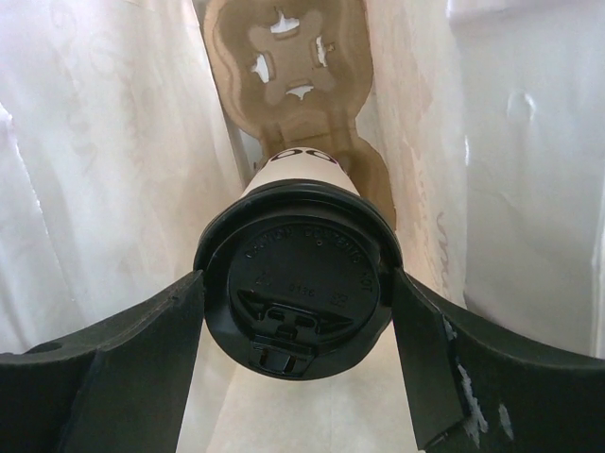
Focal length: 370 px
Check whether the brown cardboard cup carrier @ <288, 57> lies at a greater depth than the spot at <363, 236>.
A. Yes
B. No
A
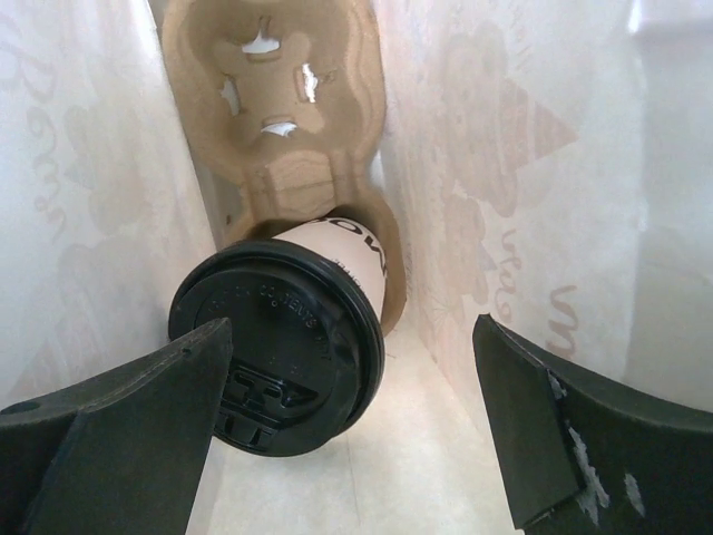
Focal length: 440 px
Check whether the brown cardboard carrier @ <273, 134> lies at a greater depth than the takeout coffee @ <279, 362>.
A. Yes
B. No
A
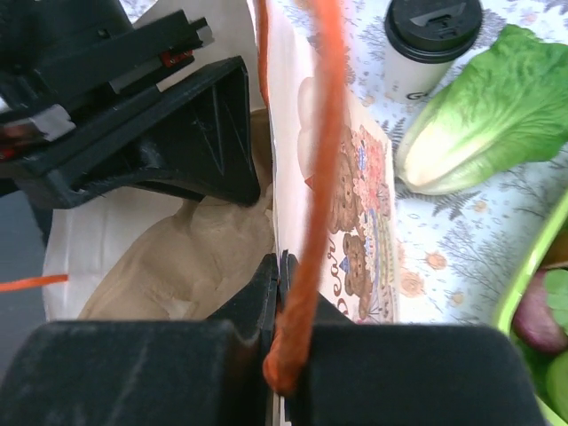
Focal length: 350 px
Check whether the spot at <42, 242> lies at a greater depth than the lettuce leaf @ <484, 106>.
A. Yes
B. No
A
